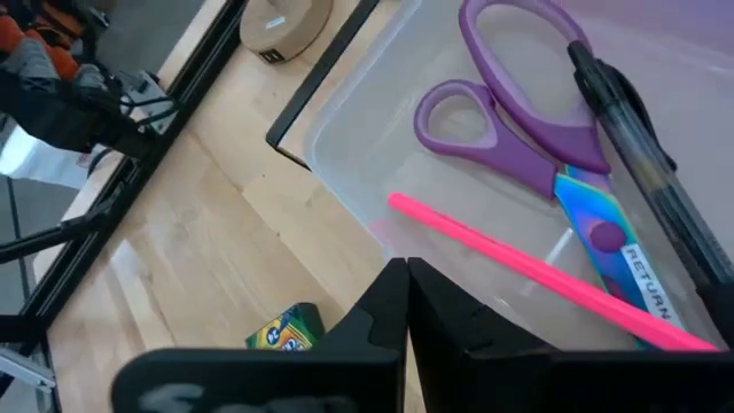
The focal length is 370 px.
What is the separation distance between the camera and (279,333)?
33.8cm

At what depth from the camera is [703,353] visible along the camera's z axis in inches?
1.38

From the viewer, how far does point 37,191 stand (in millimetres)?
2885

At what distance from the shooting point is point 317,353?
1.38 inches

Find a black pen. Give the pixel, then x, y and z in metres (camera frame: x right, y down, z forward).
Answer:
(642, 172), at (0.090, -0.012, 0.120)

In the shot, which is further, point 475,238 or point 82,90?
point 82,90

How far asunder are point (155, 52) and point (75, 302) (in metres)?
2.691

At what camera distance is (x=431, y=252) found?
0.522 ft

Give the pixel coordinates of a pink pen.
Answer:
(516, 258)

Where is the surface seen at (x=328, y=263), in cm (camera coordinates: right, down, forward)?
(-3.9, 5.4, 36.8)

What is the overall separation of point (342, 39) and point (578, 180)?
126 millimetres

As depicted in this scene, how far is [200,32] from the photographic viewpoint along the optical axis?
0.624 metres

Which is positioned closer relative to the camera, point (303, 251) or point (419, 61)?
point (419, 61)

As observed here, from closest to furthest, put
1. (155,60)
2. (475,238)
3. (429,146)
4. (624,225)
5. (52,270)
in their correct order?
1. (624,225)
2. (475,238)
3. (429,146)
4. (52,270)
5. (155,60)

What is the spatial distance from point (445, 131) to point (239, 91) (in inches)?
17.55

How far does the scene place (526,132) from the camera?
146 millimetres

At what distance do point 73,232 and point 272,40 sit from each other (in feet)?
1.396

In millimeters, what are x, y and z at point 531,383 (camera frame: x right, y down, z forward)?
(17, 19, 39)

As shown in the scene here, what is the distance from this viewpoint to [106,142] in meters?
0.533
